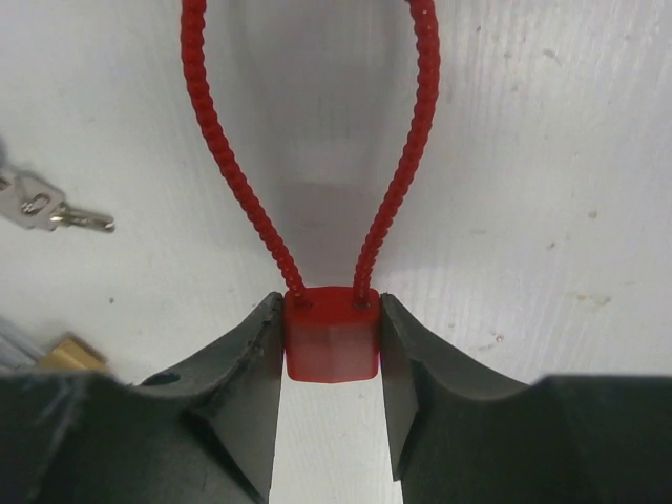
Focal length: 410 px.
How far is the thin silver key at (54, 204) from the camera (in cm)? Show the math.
True size ~ 1.7 cm
Opposite edges: (43, 228), (62, 191)
Size in the image = sqrt((62 - 43)**2 + (228 - 191)**2) = 42 px
Distance from the camera = focal length * true size / size in the image = 410 * 1.7 / 42 = 16.6 cm
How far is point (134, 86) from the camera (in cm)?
13.3
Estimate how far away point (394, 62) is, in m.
0.121
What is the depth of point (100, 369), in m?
0.207
